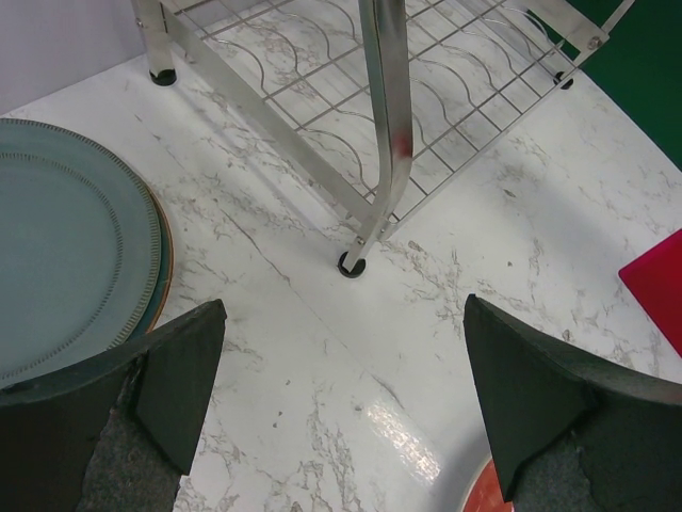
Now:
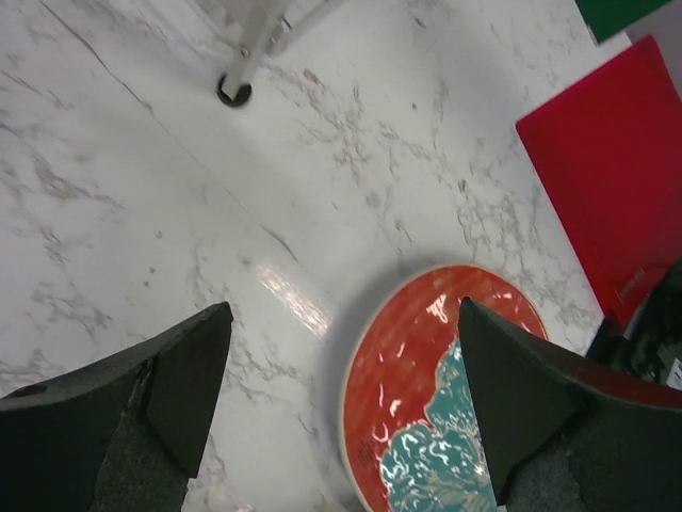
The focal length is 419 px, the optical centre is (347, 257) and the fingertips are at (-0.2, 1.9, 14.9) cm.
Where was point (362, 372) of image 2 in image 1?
out of view
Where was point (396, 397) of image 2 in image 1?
out of view
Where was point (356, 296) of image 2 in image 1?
[463, 447]
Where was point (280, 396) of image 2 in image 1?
out of view
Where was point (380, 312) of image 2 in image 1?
[487, 465]
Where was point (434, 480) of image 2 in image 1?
out of view
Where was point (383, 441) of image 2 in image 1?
out of view
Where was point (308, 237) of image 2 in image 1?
[414, 386]
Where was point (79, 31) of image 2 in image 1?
[245, 229]
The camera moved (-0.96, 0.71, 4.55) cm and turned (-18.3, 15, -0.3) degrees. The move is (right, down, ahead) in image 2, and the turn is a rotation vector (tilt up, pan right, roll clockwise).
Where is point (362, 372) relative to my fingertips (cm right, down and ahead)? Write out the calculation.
In image 1: out of view, so can't triangulate
Depth by eye ≈ 29.3 cm
Right of the camera = (x - centre x) × depth / focal length = (362 - 347) × 29.3 / 419 = 1.0 cm
Down from the camera = (y - centre y) × depth / focal length = (372 - 257) × 29.3 / 419 = 8.0 cm
Offset = (right, down, depth) - fingertips = (1.0, 8.0, 29.3) - (-0.2, 1.9, 14.9) = (1.2, 6.1, 14.4) cm
Is that point where the fingertips would close? no
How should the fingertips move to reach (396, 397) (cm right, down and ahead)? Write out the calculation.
In image 1: out of view, so can't triangulate
Depth by eye ≈ 31.6 cm
Right of the camera = (x - centre x) × depth / focal length = (396 - 347) × 31.6 / 419 = 3.7 cm
Down from the camera = (y - centre y) × depth / focal length = (397 - 257) × 31.6 / 419 = 10.6 cm
Offset = (right, down, depth) - fingertips = (3.7, 10.6, 31.6) - (-0.2, 1.9, 14.9) = (3.9, 8.7, 16.7) cm
Is that point where the fingertips would close? no
